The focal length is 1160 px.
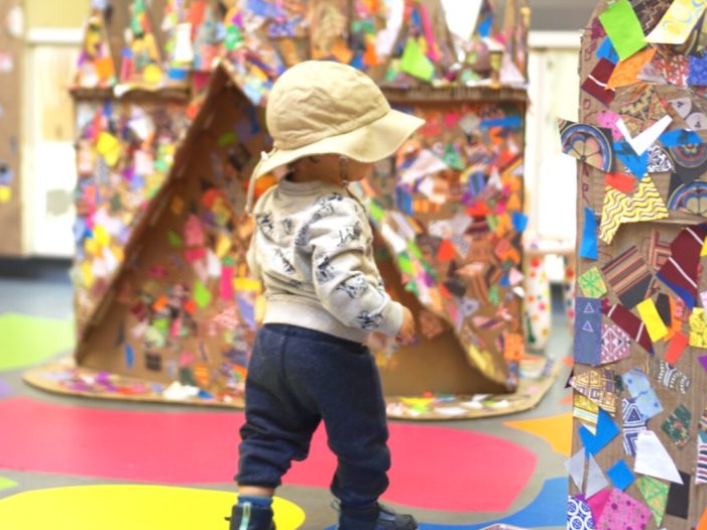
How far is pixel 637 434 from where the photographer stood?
190 cm

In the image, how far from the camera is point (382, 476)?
8.44ft

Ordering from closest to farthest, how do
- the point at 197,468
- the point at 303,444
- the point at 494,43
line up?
the point at 303,444 → the point at 197,468 → the point at 494,43

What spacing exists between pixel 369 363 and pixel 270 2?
61.8 inches

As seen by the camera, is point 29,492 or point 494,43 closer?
point 29,492

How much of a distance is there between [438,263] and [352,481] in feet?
4.31

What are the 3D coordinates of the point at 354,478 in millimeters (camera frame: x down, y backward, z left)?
(469, -2557, -2)

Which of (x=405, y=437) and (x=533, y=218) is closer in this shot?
(x=405, y=437)

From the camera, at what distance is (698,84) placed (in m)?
1.81

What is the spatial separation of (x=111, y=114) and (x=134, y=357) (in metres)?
0.85

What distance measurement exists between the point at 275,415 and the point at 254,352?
15 centimetres

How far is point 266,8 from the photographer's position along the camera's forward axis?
3698 mm

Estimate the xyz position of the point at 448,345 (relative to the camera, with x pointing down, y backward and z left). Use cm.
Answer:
(26, -383, -31)

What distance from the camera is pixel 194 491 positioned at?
9.48 ft

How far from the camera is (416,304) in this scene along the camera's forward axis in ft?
12.3

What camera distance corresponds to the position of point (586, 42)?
6.28 feet

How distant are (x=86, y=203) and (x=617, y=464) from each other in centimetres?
255

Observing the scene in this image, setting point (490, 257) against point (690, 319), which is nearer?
point (690, 319)

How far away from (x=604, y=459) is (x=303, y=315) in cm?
80

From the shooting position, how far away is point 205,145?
388cm

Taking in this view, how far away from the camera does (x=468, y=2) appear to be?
605cm

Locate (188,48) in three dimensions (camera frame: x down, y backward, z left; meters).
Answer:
(-0.70, -3.76, 0.54)

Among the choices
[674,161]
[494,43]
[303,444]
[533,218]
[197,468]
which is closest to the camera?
[674,161]
